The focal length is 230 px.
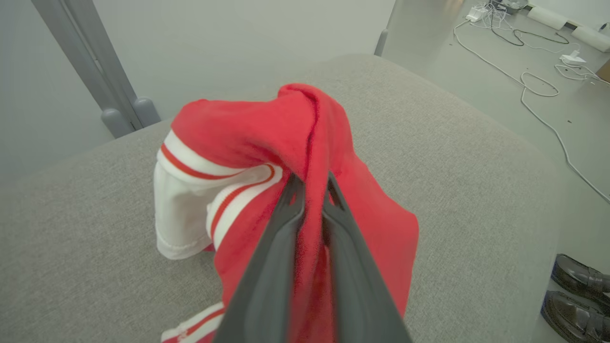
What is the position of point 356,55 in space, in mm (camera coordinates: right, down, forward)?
(121, -252, 535)

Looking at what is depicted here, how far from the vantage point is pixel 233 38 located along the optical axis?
22.44 inches

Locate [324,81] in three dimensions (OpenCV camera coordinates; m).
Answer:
(0.036, -0.150, 0.420)

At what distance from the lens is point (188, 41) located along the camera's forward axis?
1.659 feet

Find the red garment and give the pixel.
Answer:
(266, 118)

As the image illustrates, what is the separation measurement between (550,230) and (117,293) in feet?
1.591

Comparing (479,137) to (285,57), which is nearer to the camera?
(479,137)

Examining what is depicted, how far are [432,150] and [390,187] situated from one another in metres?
0.112

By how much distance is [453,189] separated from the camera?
0.972 feet

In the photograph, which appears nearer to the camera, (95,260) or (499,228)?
(95,260)

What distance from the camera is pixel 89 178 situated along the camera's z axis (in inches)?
9.68

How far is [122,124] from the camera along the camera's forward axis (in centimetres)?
52.1

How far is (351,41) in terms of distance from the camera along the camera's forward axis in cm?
86.7

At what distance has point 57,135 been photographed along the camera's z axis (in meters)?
0.449

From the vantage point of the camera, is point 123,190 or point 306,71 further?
point 306,71

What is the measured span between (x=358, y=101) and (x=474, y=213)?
0.230m

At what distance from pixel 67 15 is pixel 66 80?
0.116 meters

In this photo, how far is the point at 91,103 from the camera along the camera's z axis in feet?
1.498
